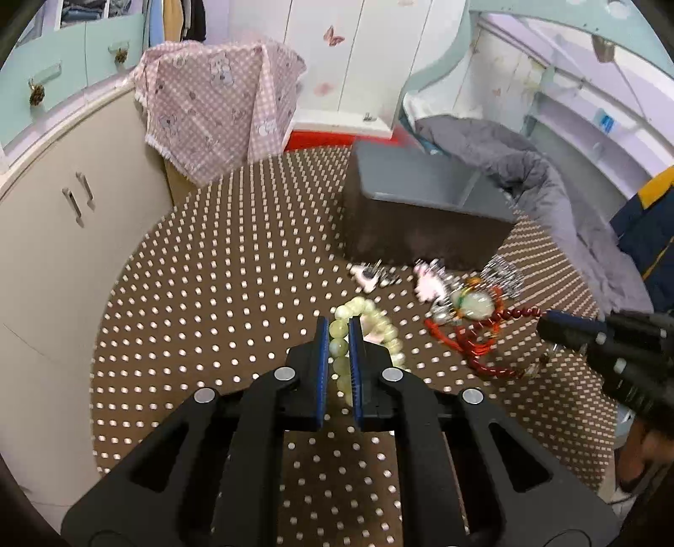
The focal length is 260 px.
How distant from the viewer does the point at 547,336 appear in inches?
4.83

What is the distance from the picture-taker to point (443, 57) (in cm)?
116.7

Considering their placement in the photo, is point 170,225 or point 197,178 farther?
point 197,178

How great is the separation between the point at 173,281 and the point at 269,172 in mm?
171

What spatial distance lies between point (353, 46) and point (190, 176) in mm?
1164

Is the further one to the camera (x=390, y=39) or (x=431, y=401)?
(x=390, y=39)

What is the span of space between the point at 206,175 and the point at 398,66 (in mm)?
1288

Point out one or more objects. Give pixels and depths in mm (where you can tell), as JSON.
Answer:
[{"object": "grey box", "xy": [426, 198]}, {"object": "pale green pendant", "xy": [474, 304], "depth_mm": 195}]

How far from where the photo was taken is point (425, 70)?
1250mm

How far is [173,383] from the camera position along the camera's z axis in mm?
124

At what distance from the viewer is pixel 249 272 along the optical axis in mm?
190

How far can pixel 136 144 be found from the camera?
2.054ft

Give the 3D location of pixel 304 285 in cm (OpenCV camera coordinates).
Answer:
(-2.5, 1.8, 19.2)

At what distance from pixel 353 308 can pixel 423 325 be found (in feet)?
0.238

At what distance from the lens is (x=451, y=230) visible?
19.0 centimetres

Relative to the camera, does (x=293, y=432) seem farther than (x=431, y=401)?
Yes

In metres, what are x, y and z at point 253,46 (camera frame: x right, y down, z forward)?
(-0.273, -0.688, 0.589)

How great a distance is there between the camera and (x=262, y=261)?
200 millimetres
